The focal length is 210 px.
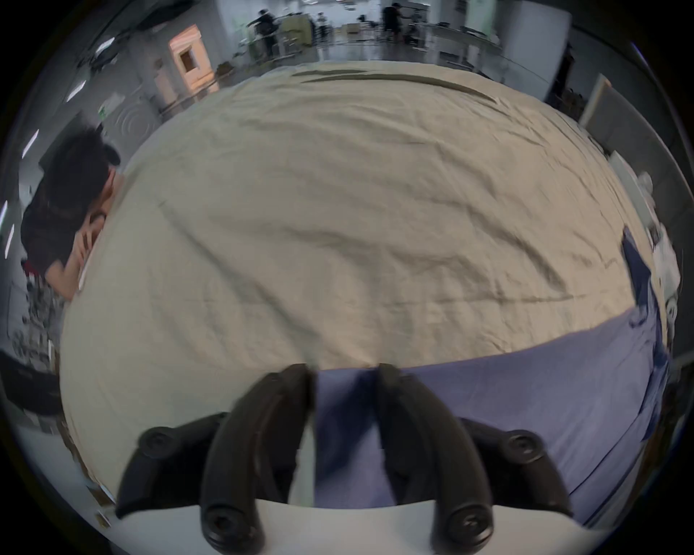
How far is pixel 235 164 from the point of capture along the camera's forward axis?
0.18 m

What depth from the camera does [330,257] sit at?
0.13 metres

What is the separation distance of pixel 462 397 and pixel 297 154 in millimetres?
238

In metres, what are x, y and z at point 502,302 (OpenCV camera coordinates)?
(0.100, 0.016, 0.107)

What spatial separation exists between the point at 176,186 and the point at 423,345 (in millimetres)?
313

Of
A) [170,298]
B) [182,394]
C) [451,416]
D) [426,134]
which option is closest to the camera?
[451,416]

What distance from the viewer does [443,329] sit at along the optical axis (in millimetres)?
106

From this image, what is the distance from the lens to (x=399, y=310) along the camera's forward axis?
0.11m

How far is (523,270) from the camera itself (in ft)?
0.37

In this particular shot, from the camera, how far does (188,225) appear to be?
15.4 cm

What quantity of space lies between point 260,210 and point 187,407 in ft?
0.52

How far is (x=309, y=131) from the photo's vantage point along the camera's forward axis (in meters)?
0.19

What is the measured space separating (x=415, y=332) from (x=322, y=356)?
52 mm

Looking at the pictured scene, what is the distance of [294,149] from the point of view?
0.579 ft

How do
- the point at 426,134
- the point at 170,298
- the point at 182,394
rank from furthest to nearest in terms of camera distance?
1. the point at 426,134
2. the point at 170,298
3. the point at 182,394

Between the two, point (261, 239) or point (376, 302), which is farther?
point (261, 239)

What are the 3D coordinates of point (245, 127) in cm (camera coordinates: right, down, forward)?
(-14.5, -21.7, 21.8)

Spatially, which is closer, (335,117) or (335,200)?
(335,200)

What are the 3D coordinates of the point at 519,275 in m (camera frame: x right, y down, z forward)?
(0.123, -0.002, 0.112)

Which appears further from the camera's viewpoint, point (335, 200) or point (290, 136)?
point (290, 136)

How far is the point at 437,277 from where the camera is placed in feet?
0.38

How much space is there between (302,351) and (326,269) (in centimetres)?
5.0

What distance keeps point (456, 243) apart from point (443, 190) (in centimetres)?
5.0
